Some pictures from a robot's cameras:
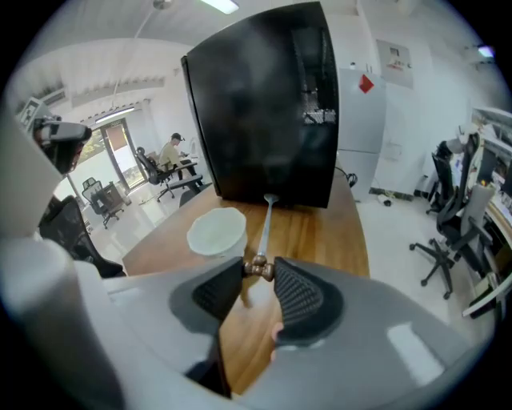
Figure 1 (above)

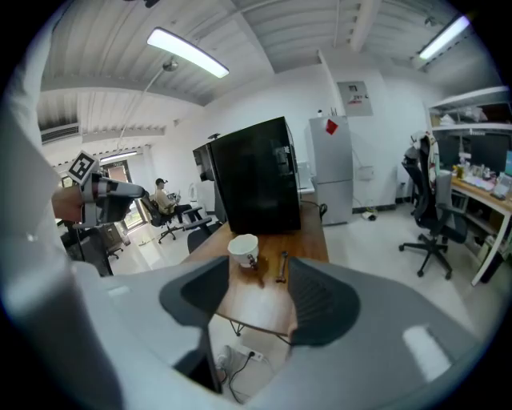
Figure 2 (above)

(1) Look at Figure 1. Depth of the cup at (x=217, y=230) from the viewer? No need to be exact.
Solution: ~23 cm
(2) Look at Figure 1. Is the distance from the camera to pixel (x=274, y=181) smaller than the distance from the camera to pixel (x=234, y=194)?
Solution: Yes
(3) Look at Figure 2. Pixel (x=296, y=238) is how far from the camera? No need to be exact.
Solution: ~49 cm
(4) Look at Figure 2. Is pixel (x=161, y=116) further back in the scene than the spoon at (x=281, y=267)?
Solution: Yes
